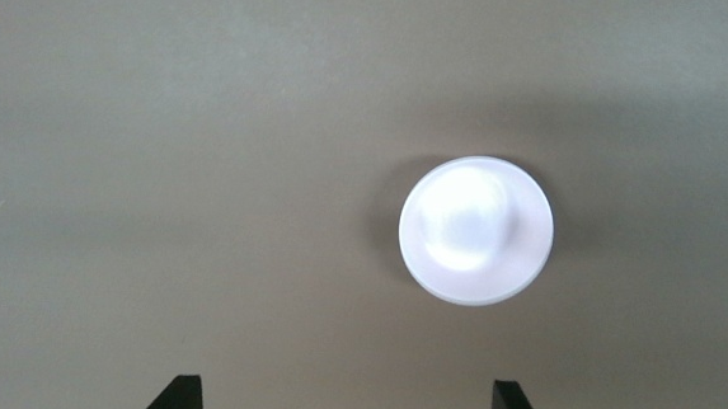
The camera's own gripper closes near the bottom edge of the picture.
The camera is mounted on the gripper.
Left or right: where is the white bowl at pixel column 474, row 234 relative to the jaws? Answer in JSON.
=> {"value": "right"}
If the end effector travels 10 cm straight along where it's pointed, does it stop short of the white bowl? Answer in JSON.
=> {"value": true}
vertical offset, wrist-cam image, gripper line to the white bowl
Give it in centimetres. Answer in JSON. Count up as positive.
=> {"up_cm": 2.9}
